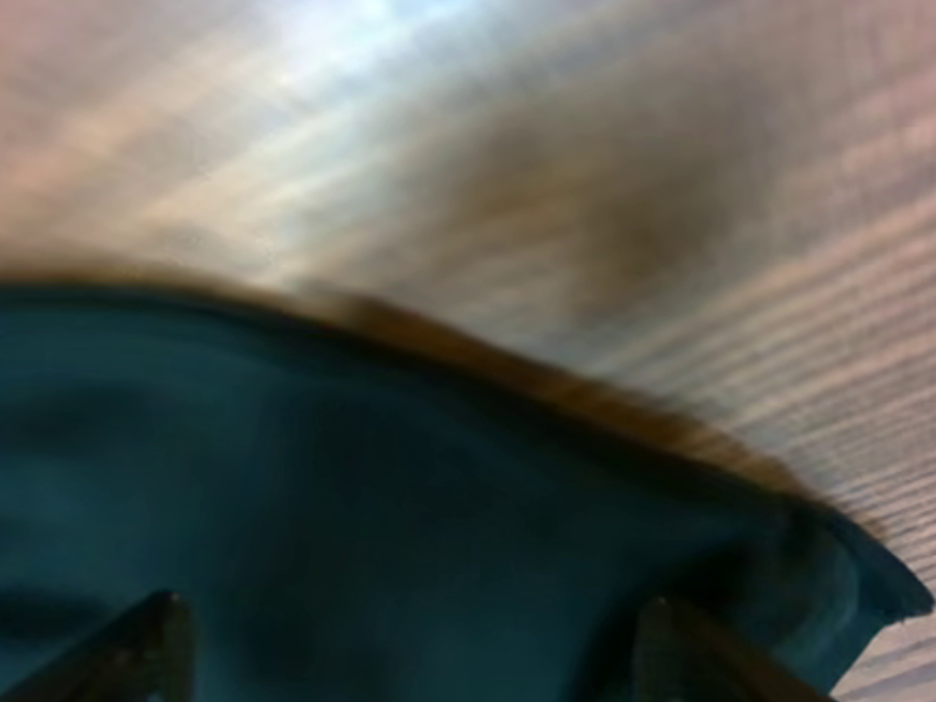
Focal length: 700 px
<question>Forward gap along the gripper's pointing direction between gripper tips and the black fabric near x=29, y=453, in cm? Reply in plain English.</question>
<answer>Roughly 6.2 cm.</answer>
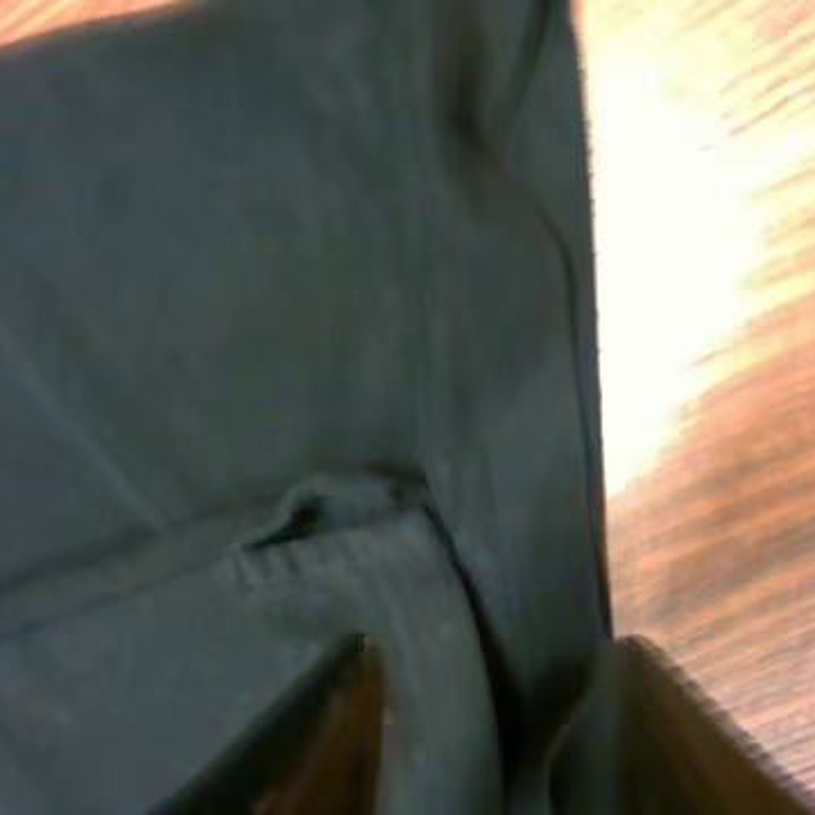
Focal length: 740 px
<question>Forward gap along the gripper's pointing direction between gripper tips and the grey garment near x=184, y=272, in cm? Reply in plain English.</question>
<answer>Roughly 10.5 cm.</answer>
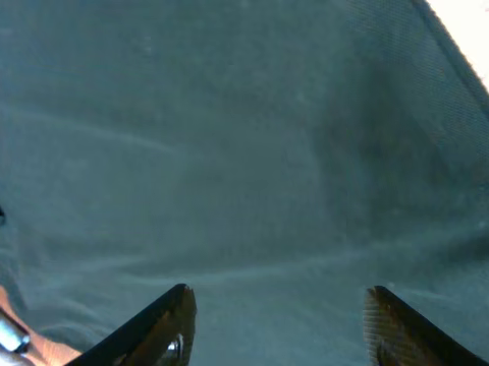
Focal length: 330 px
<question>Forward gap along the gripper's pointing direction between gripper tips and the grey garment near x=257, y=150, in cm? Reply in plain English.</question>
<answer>Roughly 8.5 cm.</answer>
